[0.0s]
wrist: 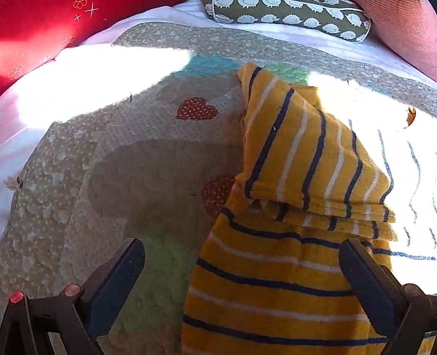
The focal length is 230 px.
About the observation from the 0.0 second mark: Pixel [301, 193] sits 0.168 meters from the camera.
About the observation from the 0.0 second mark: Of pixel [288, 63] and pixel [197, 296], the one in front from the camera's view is pixel [197, 296].
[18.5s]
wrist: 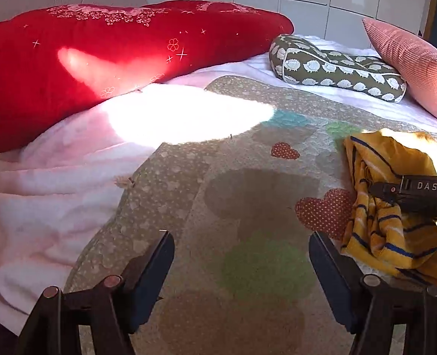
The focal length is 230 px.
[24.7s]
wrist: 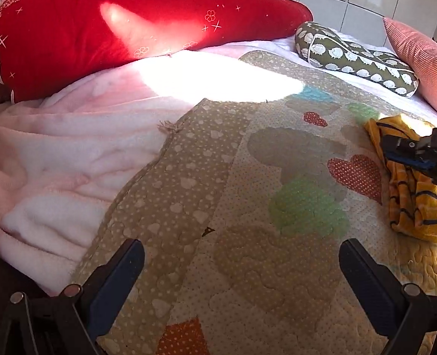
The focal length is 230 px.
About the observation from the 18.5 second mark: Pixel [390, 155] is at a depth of 0.252 meters.
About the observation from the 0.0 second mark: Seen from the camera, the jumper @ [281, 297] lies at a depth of 0.146 meters.
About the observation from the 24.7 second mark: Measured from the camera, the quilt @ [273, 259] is 0.201 meters away.
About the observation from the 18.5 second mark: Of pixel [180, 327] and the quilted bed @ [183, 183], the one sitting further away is the quilted bed @ [183, 183].
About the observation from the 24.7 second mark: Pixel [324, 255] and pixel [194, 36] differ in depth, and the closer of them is pixel [324, 255].
